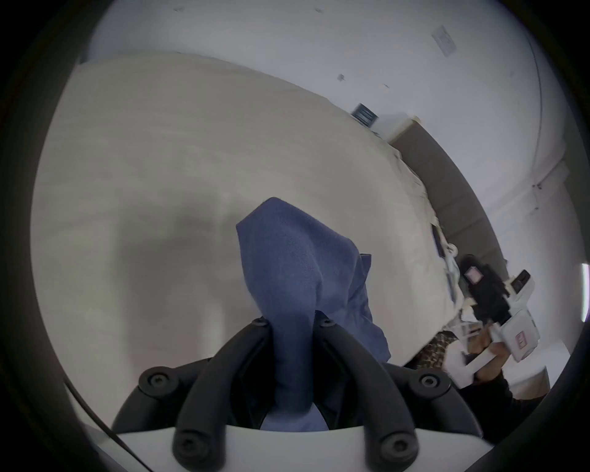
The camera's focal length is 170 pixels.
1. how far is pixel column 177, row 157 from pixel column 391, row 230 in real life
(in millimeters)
It comes to 483 mm.
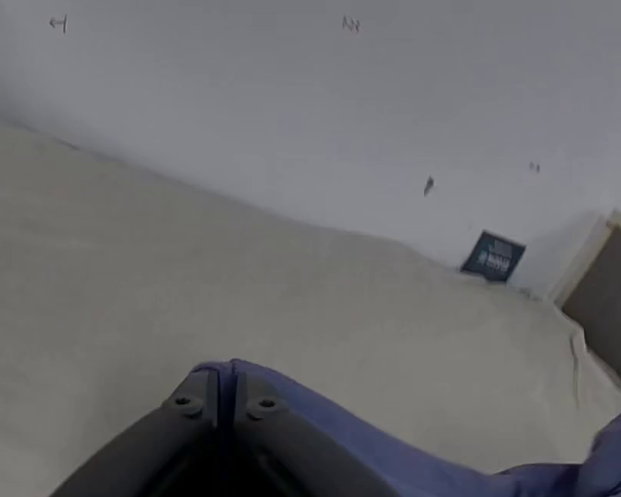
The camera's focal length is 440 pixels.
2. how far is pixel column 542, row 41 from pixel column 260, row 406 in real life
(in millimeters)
It comes to 1132 mm.
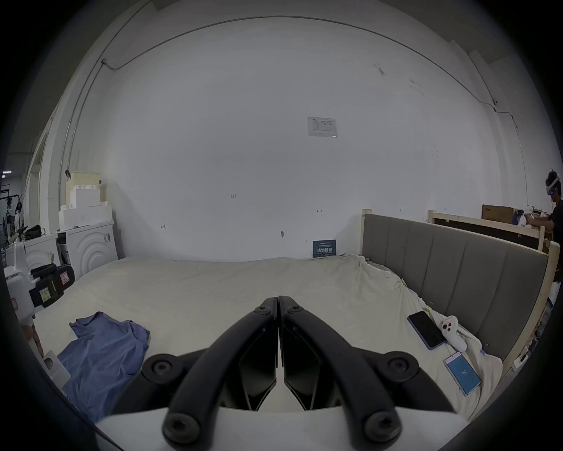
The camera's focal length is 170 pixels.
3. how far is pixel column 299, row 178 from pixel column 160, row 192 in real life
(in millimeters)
It comes to 1130 mm.
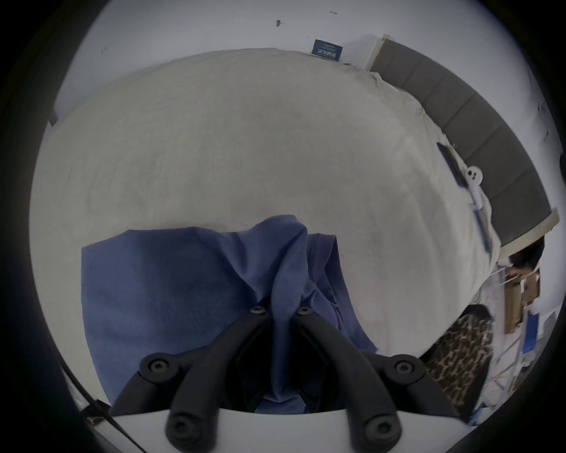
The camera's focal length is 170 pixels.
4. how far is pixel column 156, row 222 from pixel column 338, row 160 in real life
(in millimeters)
It comes to 229 mm.
